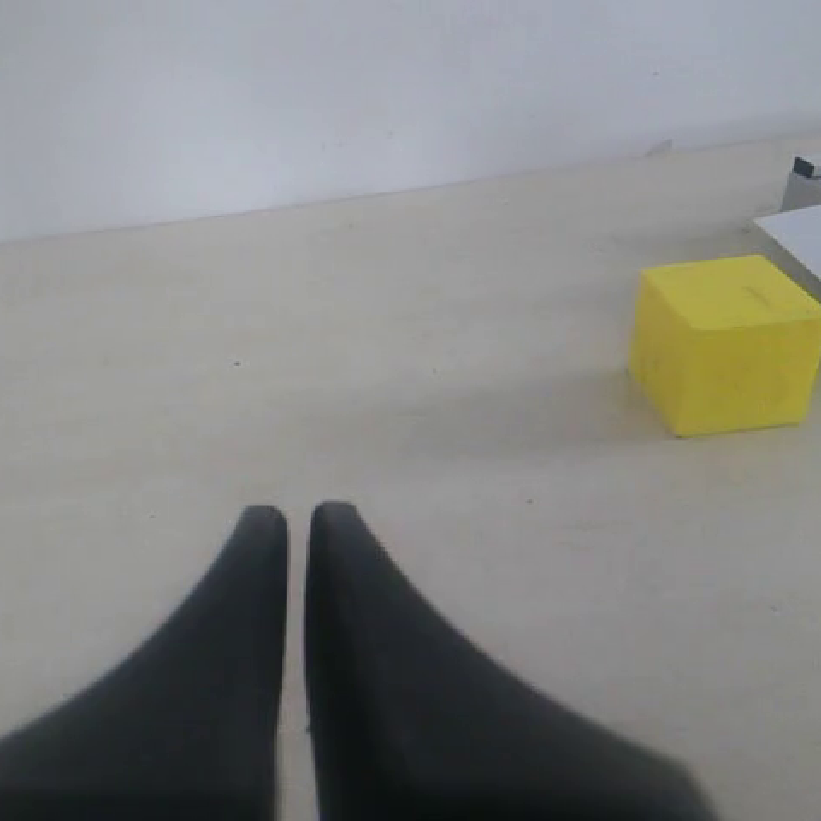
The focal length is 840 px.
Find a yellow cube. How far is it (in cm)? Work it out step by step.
Pixel: (729, 342)
Opposite edges: (719, 259), (740, 429)
Size in the image = √((740 - 719)² + (429 - 259)²) = 171 px
Physical size ≈ 8.2 cm
Depth = focal length · physical size / size in the image = 840 · 8.2 / 171 = 40.3 cm
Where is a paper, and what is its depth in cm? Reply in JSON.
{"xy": [818, 240], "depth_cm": 47.4}
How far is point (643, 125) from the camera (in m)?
0.672
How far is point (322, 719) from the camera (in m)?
0.094
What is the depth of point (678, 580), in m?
0.328
